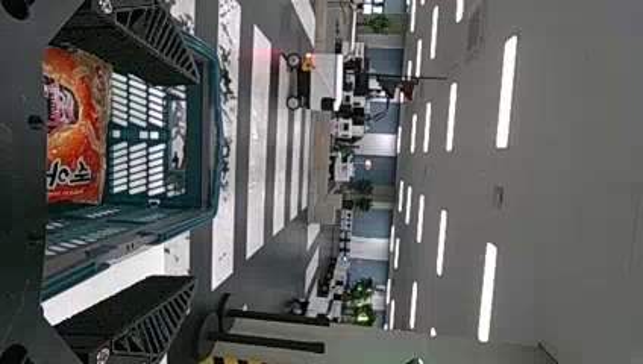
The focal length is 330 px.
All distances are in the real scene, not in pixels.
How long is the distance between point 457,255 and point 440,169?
7.108ft

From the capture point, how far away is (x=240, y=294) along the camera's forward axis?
10.236 feet

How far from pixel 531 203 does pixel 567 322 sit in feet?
3.529

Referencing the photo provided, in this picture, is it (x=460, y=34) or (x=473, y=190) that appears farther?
(x=460, y=34)

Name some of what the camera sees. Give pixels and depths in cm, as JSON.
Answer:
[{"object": "red bag", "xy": [85, 126], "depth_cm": 33.2}]

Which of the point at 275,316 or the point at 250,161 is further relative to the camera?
the point at 250,161

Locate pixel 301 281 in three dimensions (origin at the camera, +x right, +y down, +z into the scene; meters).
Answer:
(-0.409, 2.000, 6.508)

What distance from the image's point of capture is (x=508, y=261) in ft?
11.481

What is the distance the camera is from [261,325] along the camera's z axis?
296.8 cm

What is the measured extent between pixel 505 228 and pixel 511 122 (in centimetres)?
119.4

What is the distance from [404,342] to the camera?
2809 millimetres

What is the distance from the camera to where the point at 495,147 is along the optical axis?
13.491 ft

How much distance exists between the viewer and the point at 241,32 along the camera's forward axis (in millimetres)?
2752

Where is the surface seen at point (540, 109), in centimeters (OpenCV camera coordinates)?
(206.0, -66.4, 306.9)

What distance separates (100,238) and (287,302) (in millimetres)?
5433

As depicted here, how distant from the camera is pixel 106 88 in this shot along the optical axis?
0.365m

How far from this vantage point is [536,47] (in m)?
3.243

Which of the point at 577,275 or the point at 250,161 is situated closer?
the point at 577,275
